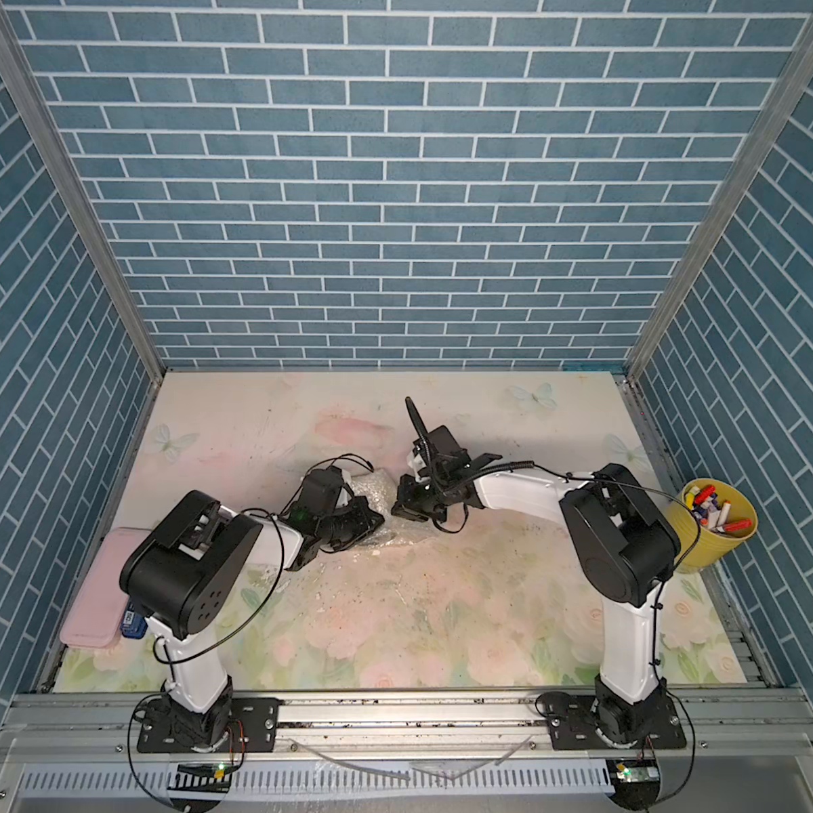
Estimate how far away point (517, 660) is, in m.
0.819
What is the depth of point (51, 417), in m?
0.862
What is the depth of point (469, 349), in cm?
122.3
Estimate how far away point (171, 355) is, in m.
1.242
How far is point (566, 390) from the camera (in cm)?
121.5
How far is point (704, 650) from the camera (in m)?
0.831
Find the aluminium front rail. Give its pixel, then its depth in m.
(34, 724), 0.761 m
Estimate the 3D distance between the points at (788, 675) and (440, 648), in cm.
56.5
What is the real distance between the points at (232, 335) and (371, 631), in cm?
73.4
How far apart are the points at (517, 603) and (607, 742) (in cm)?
22.7
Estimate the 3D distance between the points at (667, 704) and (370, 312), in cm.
90.1
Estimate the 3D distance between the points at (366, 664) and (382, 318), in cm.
71.5
